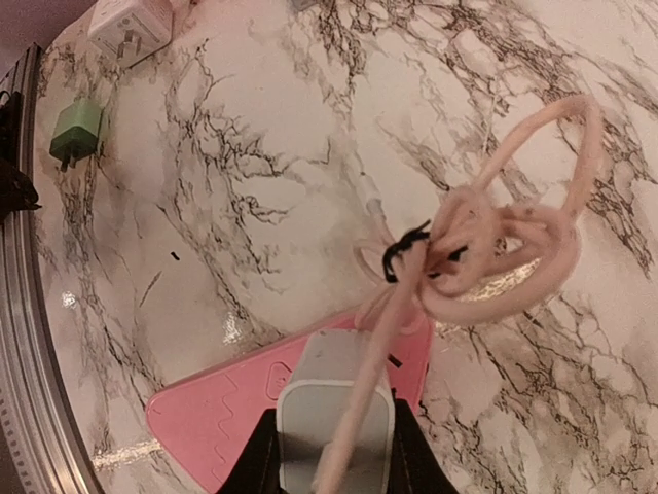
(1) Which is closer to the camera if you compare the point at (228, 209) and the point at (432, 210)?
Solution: point at (432, 210)
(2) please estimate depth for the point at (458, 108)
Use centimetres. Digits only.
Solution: 17.9
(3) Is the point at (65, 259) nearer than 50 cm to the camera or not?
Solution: Yep
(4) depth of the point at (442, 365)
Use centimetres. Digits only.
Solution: 15.6
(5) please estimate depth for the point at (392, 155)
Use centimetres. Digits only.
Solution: 18.3
